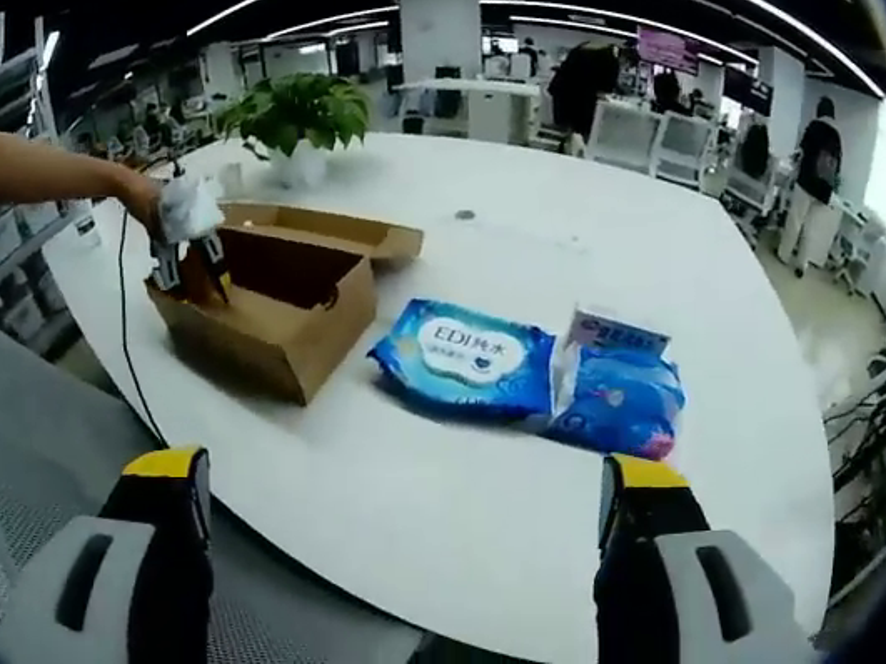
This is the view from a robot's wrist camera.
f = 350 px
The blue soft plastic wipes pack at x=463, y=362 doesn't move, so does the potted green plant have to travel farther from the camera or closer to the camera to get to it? closer
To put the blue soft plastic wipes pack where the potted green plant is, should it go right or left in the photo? left
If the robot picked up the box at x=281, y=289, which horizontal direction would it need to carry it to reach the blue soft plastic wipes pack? right
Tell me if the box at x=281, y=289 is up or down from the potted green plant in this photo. down
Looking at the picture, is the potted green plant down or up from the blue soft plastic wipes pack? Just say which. up
